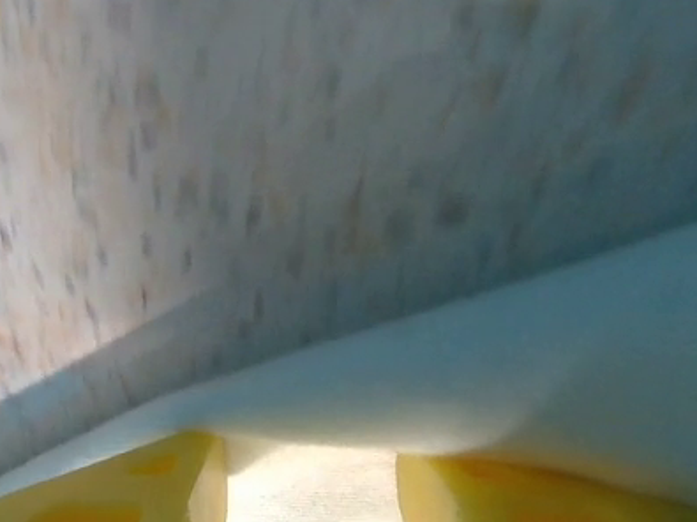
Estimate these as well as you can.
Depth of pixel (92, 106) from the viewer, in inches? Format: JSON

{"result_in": 3.3}

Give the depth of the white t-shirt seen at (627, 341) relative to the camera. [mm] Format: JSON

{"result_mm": 70}

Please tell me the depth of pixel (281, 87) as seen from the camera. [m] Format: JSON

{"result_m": 0.072}

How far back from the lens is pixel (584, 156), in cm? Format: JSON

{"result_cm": 6.5}

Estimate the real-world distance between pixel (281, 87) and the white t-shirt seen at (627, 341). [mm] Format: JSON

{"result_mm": 44}

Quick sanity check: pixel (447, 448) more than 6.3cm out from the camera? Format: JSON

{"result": true}

